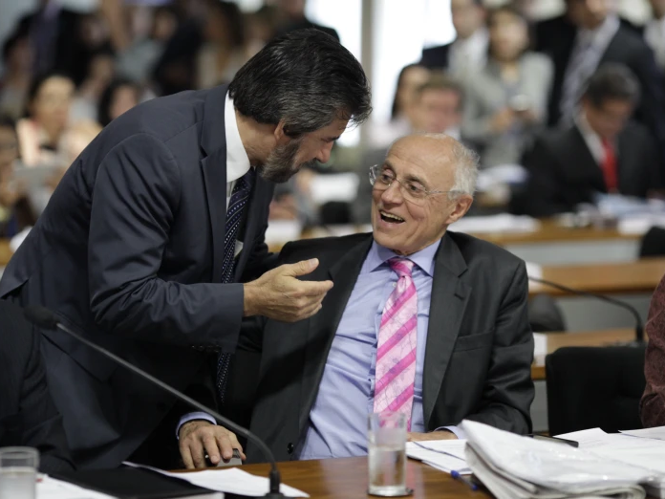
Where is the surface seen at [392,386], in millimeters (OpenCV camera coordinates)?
(139, 320, 2628)

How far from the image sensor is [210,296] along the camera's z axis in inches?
93.0

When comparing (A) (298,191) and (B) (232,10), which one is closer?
(A) (298,191)

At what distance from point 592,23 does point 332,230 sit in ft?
13.4

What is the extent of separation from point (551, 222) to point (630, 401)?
162 inches

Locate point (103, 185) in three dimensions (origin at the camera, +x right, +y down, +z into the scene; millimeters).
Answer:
(-478, -133, 2354)

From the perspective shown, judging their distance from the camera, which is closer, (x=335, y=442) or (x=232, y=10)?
(x=335, y=442)

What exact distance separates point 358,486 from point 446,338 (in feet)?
2.35

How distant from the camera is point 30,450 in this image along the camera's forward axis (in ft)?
5.75

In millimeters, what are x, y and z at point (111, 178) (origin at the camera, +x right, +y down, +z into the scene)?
(-461, -148, 2350)

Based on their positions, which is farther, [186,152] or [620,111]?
[620,111]

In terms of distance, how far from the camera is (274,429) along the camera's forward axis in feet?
8.59

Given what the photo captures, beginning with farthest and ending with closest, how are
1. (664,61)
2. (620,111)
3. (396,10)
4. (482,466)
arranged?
(396,10)
(664,61)
(620,111)
(482,466)

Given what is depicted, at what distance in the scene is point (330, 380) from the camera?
106 inches

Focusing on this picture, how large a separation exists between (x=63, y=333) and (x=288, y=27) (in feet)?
22.4

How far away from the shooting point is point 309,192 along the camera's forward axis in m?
8.46

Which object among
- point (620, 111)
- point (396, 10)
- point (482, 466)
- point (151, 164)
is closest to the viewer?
point (482, 466)

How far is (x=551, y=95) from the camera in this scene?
30.4ft

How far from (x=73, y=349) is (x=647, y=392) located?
130 cm

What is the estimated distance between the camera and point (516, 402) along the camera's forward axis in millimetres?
2613

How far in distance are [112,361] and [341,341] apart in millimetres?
556

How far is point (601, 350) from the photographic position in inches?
111

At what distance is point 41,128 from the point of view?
7366 millimetres
